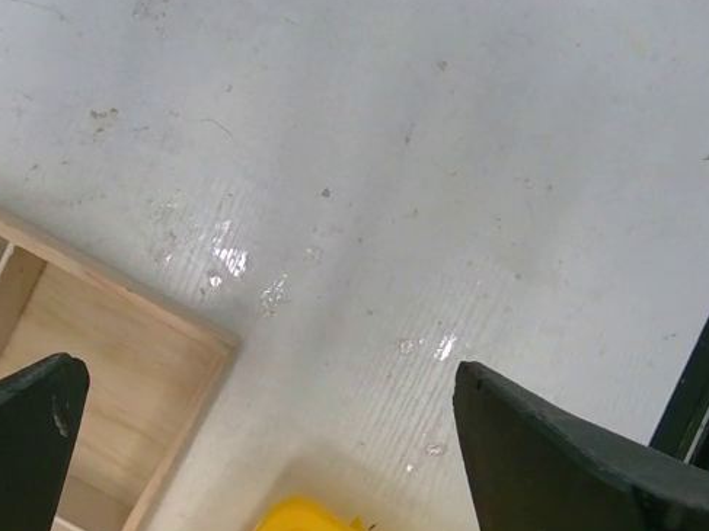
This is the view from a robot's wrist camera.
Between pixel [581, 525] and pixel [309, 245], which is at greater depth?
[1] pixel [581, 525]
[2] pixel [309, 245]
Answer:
[2]
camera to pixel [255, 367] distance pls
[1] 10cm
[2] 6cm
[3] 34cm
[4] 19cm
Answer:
[3]
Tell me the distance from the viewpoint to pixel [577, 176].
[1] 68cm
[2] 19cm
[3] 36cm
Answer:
[3]
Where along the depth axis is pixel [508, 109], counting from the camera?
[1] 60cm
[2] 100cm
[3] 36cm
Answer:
[3]
